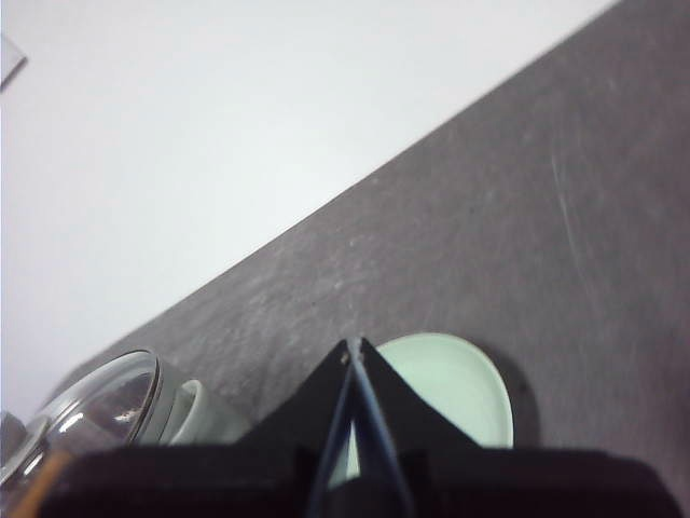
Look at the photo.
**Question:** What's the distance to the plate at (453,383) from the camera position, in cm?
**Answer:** 36.1 centimeters.

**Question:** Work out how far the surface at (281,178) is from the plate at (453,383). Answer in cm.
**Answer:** 57.0 centimeters.

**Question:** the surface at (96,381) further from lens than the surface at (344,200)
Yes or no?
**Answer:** No.

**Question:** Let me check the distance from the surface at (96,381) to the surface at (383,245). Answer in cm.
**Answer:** 34.2 centimeters.

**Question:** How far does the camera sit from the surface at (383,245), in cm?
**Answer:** 60.6 centimeters.

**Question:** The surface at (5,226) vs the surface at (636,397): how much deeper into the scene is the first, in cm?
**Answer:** 64.2 centimeters.

